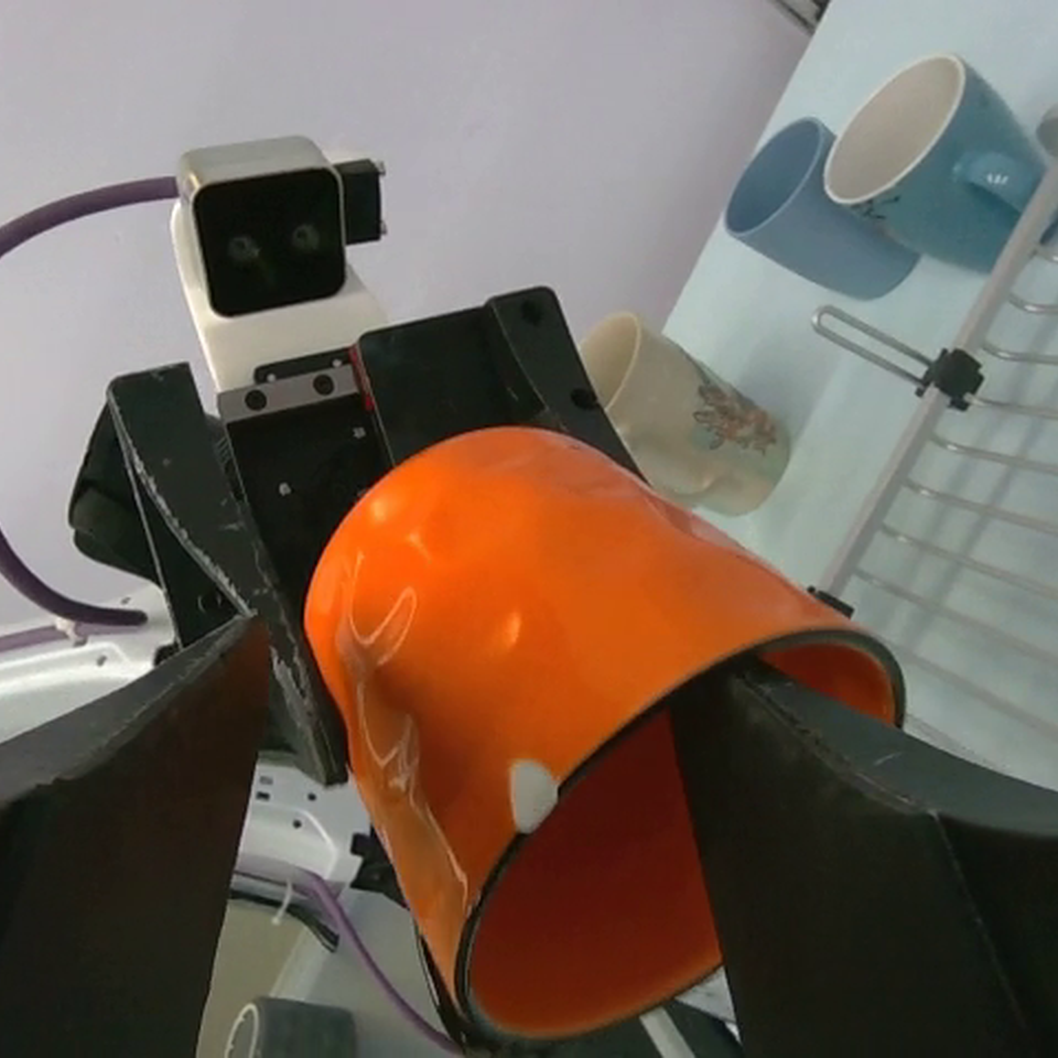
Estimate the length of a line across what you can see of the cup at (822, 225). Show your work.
Physical span ≈ 11.8 cm
Edge pixels: (755, 158), (887, 290)
Apparent span = √((887 − 755)² + (290 − 158)²) = 187 px
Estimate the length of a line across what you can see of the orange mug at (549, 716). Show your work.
Physical span ≈ 7.6 cm
Edge pixels: (410, 908), (695, 516)
Apparent span = √((695 − 410)² + (908 − 516)²) = 485 px
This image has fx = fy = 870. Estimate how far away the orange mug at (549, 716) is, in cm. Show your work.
Distance = focal length × physical span / apparent span = 870 × 7.6 / 485 = 13.6 cm
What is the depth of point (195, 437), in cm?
21.5
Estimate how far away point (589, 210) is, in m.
0.811
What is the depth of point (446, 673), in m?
0.130
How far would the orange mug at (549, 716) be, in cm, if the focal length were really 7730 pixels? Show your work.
Distance = focal length × physical span / apparent span = 7730 × 7.6 / 485 = 121.1 cm
